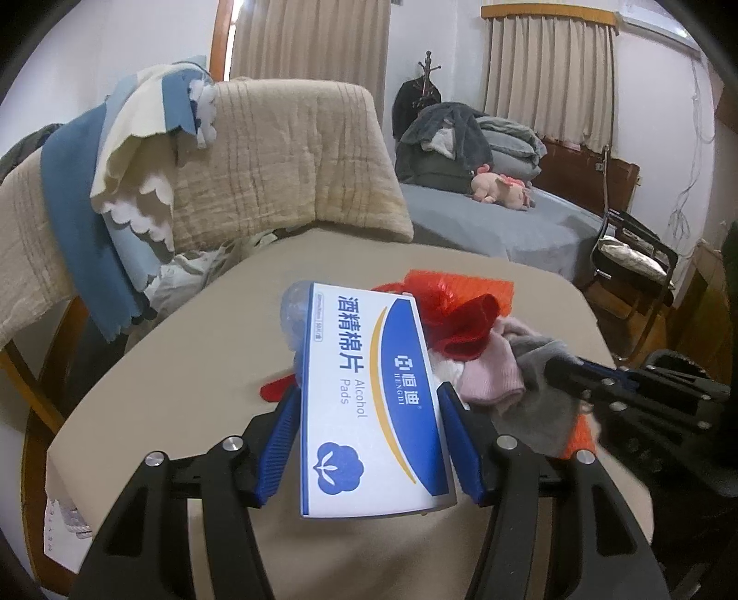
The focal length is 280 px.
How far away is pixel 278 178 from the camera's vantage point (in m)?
0.407

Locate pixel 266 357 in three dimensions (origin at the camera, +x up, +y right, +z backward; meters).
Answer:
(-0.041, -0.098, -0.256)

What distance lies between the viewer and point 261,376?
0.774 ft

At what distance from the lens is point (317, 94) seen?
35.4 centimetres

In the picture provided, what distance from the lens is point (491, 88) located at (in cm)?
199.3

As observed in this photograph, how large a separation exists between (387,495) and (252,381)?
186mm

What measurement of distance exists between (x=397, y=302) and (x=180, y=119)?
1.099ft

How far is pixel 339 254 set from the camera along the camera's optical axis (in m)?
0.442

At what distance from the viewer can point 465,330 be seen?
0.212 metres

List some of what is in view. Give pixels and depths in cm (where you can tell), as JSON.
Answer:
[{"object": "folding chair", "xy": [632, 258]}, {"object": "beige table", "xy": [184, 369], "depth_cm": 23.1}]

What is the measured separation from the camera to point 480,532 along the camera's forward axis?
0.440ft

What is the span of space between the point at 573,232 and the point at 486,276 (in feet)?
3.427

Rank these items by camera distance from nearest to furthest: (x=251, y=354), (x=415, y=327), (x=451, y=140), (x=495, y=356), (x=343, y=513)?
(x=343, y=513), (x=415, y=327), (x=495, y=356), (x=251, y=354), (x=451, y=140)

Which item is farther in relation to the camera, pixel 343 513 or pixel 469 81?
pixel 469 81

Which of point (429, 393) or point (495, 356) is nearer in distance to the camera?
point (429, 393)

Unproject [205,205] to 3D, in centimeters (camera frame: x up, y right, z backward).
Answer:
(17.0, -25.5, -36.4)

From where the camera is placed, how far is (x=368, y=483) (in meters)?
0.080

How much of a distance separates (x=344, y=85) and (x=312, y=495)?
545 mm
